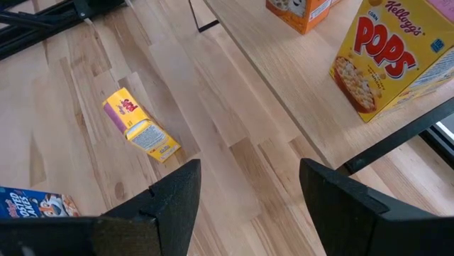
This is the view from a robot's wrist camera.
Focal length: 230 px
Which half of the picture would contain the part of the blue box @ (32, 203), left or right, after a flip that keeps the left and right edges where they are?
left

Which side of the photo is the blue box @ (32, 203) on, left or right?
left

If this photo were printed across a two-page spread, which page would the orange box @ (301, 11) be on, left or right?
right

Scanning the photo from its left edge to its right, does the centre come before or after the orange box @ (301, 11)?
before

